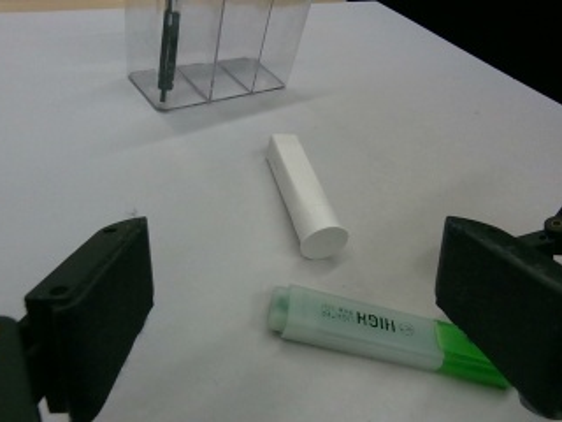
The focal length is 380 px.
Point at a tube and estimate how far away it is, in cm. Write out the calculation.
Location: (301, 187)
Opposite edges: (284, 203), (322, 189)
Span in pixels = √((322 - 284)² + (203 - 189)²) = 40 px
Actual span ≈ 2.4 cm
Depth = focal length · actual span / span in pixels = 380 · 2.4 / 40 = 22.8 cm
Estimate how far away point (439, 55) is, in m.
0.500
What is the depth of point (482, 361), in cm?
17.5
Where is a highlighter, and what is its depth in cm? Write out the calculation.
Location: (367, 327)
Opposite edges: (385, 361), (396, 311)
Span in pixels = √((396 - 385)² + (361 - 311)²) = 51 px
Actual span ≈ 2.4 cm
Depth = focal length · actual span / span in pixels = 380 · 2.4 / 51 = 17.9 cm
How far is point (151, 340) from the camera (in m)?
0.163
